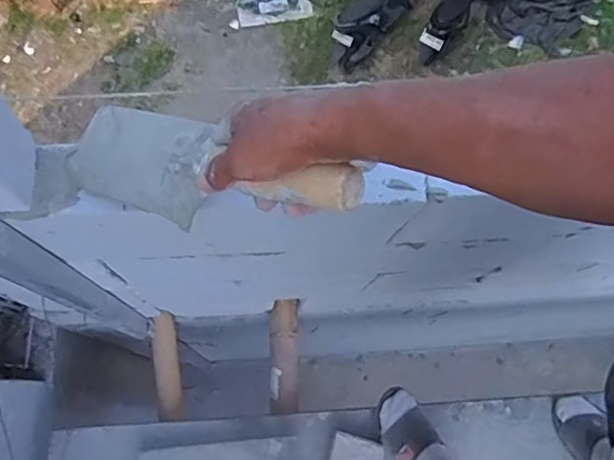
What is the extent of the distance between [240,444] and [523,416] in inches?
23.09

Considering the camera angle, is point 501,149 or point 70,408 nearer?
point 501,149

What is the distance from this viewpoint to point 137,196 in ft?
1.694

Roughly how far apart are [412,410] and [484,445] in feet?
0.553

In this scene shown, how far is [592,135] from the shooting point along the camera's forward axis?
0.943ft

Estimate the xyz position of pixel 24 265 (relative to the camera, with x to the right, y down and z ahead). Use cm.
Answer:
(-29.0, 3.6, 58.3)

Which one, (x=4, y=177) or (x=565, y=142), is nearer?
(x=565, y=142)

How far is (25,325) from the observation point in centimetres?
126.3

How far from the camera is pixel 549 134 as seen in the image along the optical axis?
296mm

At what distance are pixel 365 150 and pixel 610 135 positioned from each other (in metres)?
0.134

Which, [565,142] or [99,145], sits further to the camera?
[99,145]

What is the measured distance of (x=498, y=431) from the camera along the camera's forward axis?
1.209 m

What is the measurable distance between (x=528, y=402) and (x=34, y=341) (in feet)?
3.509

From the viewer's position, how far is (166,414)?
3.956 ft

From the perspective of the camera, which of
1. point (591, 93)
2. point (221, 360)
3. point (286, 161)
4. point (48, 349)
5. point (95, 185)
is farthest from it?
point (221, 360)

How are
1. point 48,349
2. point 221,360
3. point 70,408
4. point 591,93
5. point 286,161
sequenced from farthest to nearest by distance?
point 221,360, point 70,408, point 48,349, point 286,161, point 591,93

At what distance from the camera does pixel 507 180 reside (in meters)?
0.318

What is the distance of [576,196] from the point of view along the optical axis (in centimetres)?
30.5

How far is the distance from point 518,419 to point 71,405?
1.066 metres

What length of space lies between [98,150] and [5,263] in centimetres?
14.6

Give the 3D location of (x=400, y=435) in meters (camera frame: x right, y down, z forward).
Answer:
(0.184, 0.406, 1.161)

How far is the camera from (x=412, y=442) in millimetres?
1159

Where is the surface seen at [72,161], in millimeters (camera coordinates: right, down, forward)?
(-215, -63, 523)
